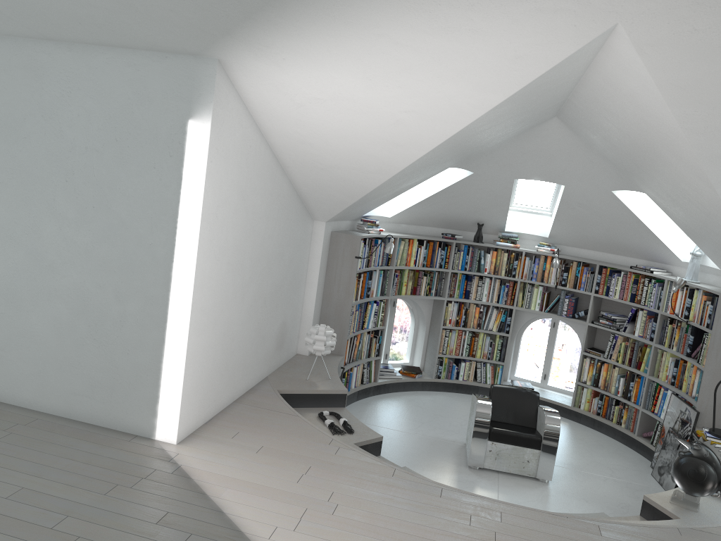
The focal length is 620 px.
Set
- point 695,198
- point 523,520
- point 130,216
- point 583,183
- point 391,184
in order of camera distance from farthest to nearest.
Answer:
point 583,183 → point 391,184 → point 695,198 → point 130,216 → point 523,520

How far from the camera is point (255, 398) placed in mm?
5359

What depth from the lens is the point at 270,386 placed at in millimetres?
5706

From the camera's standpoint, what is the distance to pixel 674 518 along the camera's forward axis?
15.3 feet

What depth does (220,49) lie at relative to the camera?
3.90 m

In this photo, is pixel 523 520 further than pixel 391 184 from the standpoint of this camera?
No

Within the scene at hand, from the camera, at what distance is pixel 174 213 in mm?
4161

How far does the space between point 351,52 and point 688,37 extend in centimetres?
175

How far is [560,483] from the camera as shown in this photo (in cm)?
612

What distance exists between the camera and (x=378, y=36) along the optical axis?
11.3ft

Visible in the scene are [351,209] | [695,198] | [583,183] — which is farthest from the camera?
[583,183]

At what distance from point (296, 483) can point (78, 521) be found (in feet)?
4.23

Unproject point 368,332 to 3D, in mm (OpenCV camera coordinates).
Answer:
(100, 991, 7702)

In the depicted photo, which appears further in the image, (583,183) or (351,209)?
(583,183)

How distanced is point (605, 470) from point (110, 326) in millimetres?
5178

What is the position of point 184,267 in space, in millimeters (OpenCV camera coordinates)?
(-1181, 104, 4179)

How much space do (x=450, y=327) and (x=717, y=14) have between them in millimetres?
5922

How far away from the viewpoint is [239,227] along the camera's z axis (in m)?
4.76

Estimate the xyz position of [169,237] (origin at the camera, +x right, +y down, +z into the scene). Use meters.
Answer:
(-1.28, -0.10, 4.19)

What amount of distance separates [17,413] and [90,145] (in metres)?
1.98

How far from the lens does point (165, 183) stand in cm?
416

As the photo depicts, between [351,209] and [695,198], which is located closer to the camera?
[695,198]

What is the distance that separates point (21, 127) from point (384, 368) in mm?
5254
